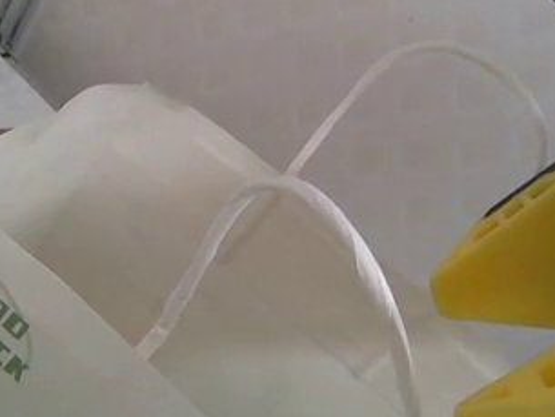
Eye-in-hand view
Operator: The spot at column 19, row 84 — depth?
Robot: About 27.6in.
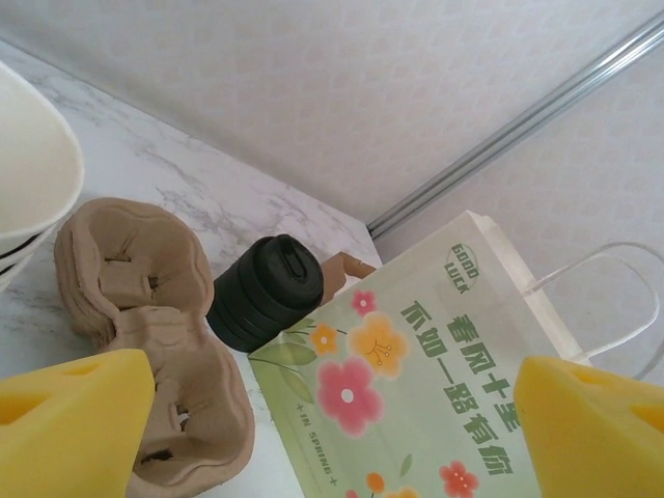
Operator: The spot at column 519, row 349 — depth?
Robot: About 10.8in.
